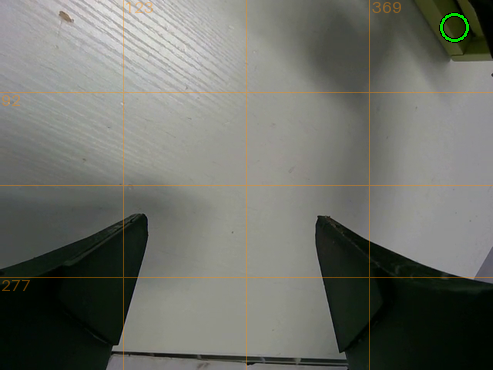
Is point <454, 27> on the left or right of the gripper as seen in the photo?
Right
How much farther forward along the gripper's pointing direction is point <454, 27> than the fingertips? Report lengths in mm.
240 millimeters
